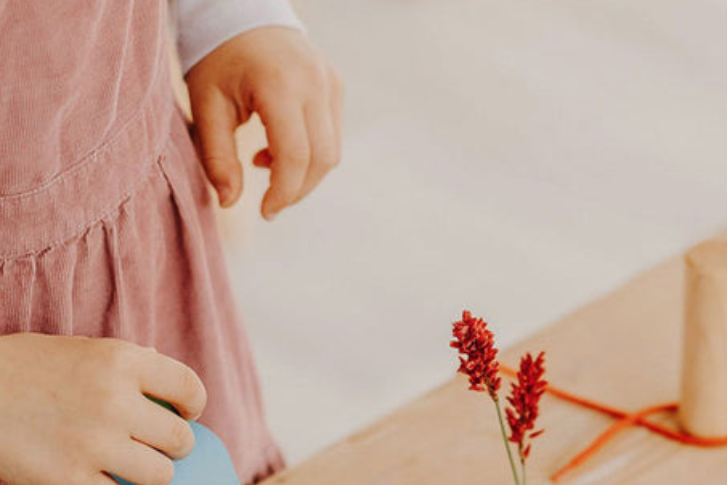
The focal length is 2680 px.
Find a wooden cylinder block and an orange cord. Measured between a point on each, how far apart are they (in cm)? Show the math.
Wooden cylinder block: at (716, 341), depth ≈ 132.5 cm
Orange cord: at (625, 424), depth ≈ 137.6 cm
Offset across the image ≈ 5.7 cm
Depth offset = 137.6 − 132.5 = 5.1 cm
Distance = √(offset across the image² + depth offset²) = √(5.7² + 5.1²) = 7.6 cm
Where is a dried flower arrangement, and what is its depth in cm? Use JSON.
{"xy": [519, 392], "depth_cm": 121.8}
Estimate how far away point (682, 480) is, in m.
1.337
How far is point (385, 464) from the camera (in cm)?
136.9
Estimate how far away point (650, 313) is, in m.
1.471
